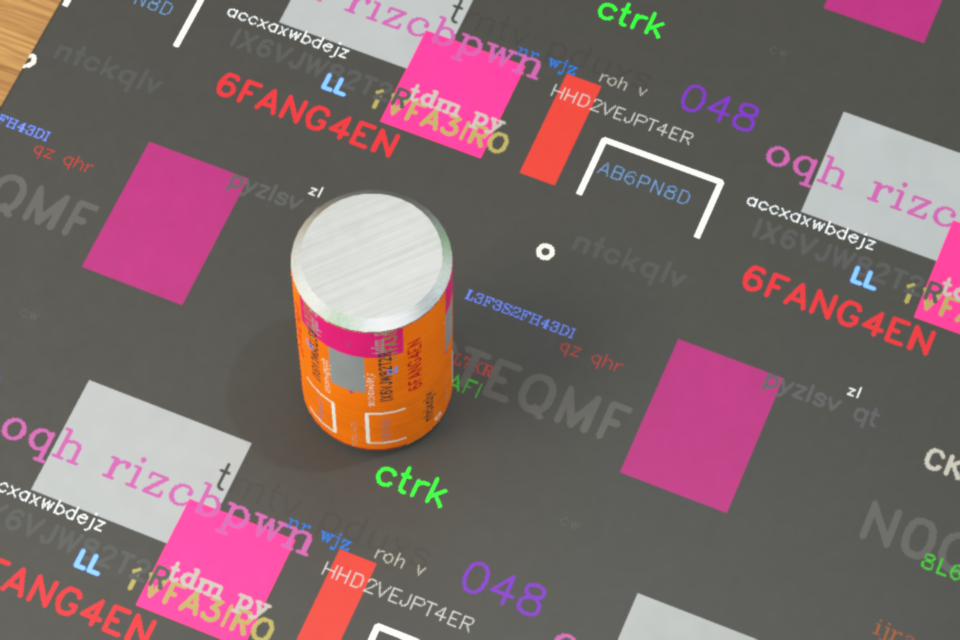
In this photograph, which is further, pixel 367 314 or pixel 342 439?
pixel 342 439

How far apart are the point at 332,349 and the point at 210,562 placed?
0.399 feet

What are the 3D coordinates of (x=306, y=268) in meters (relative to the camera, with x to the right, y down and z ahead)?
(-0.071, -0.021, 1.302)

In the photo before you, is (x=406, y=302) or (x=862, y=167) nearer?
(x=406, y=302)

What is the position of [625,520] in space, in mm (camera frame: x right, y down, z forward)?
(63, 87, 1385)

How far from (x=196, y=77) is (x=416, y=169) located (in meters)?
0.114

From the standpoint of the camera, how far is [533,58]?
1.492 metres

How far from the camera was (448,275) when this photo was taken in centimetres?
130.4

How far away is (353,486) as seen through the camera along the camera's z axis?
139.1 cm

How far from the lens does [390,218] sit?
1313 mm

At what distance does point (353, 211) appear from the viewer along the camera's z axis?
1314mm

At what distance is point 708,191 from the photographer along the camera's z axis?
1.460m

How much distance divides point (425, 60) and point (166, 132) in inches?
4.93

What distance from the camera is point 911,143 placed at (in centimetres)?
147.2

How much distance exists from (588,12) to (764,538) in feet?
0.912

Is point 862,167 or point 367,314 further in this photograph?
point 862,167

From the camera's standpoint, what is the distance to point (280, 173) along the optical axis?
1.462 metres
